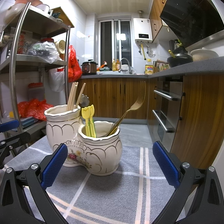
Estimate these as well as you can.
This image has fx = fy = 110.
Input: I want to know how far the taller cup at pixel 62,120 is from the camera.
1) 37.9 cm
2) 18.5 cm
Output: 2
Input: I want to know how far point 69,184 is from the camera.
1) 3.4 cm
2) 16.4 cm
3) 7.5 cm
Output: 2
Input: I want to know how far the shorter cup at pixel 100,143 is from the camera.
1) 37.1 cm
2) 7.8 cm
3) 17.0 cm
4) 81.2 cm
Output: 3
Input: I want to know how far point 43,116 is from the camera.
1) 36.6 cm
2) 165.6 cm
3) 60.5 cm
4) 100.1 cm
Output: 3
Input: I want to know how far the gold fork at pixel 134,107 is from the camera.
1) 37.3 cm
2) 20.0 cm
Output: 2
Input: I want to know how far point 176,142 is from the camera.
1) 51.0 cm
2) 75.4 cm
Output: 1
